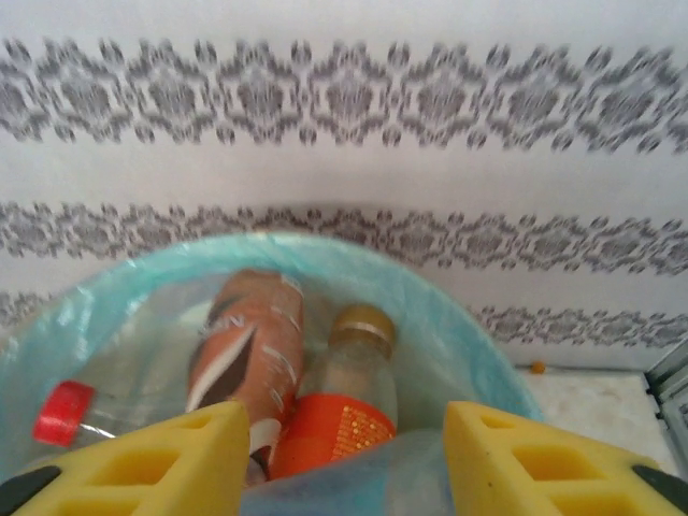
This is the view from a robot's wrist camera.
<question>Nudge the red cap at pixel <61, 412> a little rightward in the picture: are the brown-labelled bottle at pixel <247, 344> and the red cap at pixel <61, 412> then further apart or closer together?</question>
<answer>closer together</answer>
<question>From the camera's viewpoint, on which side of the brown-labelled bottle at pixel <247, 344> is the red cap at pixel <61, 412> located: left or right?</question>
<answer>left</answer>
